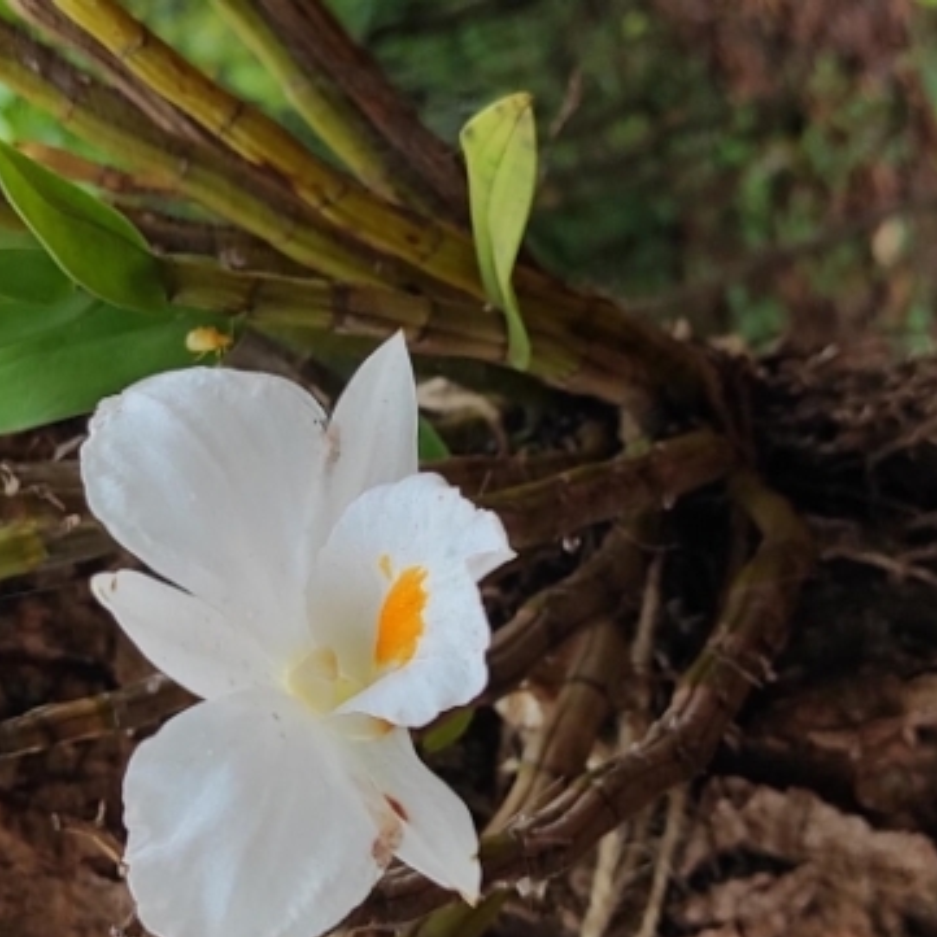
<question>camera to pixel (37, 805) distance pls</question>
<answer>Approx. 38.5 cm.</answer>
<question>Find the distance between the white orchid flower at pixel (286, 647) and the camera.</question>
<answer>Approx. 25.8 cm.</answer>
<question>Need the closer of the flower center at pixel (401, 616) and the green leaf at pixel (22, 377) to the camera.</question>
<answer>The flower center.</answer>
